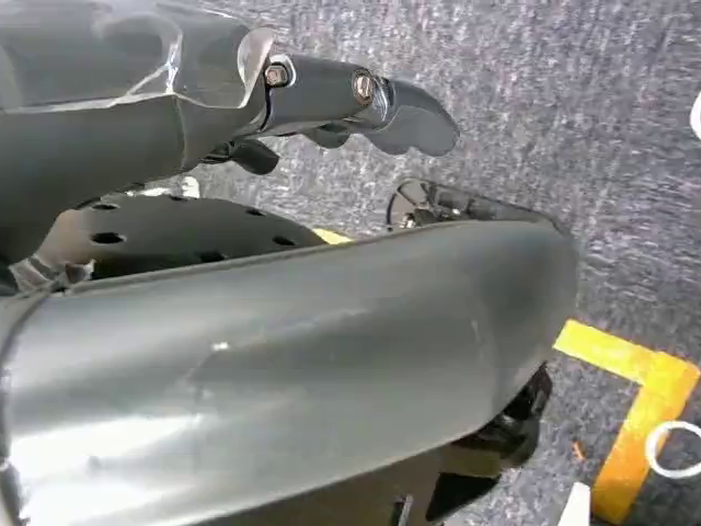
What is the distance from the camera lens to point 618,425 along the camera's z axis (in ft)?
1.84

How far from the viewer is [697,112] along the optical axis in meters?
0.47

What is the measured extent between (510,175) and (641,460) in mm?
370

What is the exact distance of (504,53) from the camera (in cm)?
54.9

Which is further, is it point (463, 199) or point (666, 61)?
point (463, 199)

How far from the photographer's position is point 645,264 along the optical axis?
0.52 m

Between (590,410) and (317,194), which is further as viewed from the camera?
(317,194)

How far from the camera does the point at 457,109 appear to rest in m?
0.59

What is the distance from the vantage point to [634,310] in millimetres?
532

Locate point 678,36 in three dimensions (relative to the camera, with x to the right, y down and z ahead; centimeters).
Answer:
(32.2, -22.3, 46.7)

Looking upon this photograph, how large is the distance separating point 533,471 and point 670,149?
0.43 metres

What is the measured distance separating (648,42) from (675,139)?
10.2 cm

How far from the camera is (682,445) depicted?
1.745 feet

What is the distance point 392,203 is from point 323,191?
4.76 inches

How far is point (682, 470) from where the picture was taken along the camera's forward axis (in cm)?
53.7

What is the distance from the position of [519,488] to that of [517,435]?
49.9 cm

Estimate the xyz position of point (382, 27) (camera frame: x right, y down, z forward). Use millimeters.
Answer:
(42, -307, 614)

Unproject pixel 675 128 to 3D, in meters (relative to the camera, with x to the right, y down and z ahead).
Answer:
(0.330, -0.137, 0.483)

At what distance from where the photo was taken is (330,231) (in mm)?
715

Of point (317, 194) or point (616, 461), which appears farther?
point (317, 194)

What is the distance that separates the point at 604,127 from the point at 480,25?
185 millimetres
